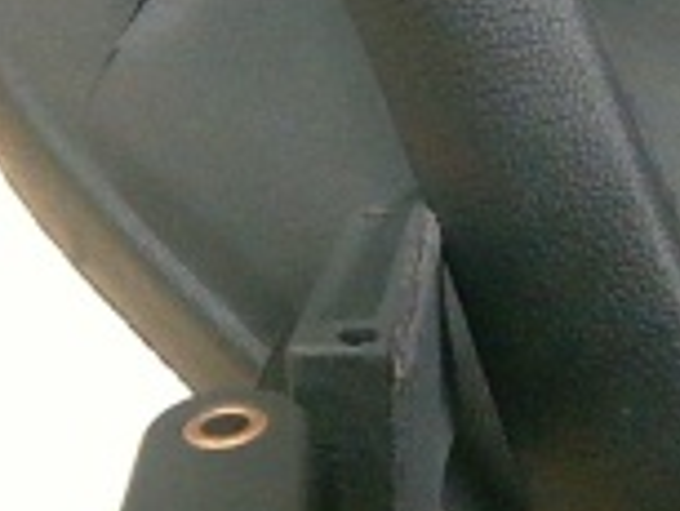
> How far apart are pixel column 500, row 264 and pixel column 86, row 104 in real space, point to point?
About 0.078 meters
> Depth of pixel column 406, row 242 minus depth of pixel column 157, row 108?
About -0.057 meters
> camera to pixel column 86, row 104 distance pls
About 0.143 meters
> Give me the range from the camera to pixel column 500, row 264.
About 0.087 meters
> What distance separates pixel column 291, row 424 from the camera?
About 0.073 meters
